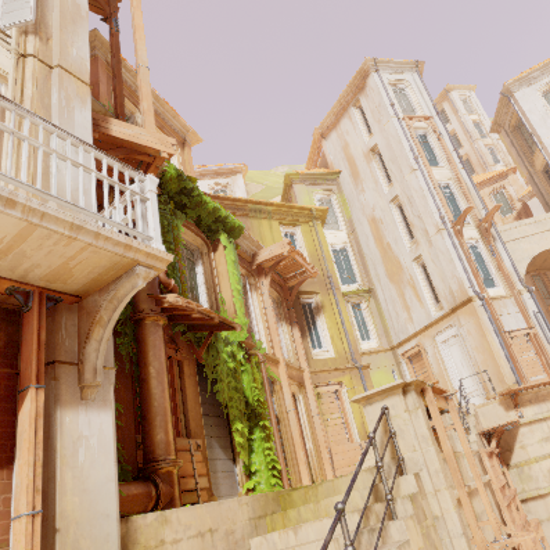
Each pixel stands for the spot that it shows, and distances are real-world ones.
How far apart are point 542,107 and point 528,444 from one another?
20088mm

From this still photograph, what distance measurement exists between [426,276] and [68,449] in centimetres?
2016

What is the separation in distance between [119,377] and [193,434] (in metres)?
2.54

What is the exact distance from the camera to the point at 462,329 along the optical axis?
19150 millimetres

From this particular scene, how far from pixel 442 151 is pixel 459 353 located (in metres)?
11.5

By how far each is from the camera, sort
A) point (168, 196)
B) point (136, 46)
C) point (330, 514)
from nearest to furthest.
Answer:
point (330, 514) < point (136, 46) < point (168, 196)

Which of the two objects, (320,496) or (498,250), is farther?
(498,250)

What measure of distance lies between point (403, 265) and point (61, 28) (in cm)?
1866

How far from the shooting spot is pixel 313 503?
6.25 meters

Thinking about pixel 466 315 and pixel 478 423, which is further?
pixel 466 315

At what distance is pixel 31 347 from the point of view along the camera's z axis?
4.56m

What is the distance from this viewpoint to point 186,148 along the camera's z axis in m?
21.6

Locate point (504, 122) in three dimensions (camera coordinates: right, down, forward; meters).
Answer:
(15.07, -9.96, 27.55)

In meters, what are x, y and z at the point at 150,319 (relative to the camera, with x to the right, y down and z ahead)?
(-2.35, 0.87, 8.97)

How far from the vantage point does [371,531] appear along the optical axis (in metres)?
4.83

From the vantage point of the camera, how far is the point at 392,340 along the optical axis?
23.2 metres

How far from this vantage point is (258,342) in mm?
14346

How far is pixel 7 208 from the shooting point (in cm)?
390

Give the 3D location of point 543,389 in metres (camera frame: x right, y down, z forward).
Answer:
(9.76, 4.17, 14.78)

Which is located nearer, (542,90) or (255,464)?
(255,464)

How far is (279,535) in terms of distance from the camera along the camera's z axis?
590cm

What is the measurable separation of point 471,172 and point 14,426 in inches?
2007

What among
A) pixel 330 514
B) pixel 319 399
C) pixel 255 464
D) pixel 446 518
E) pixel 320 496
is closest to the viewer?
pixel 446 518
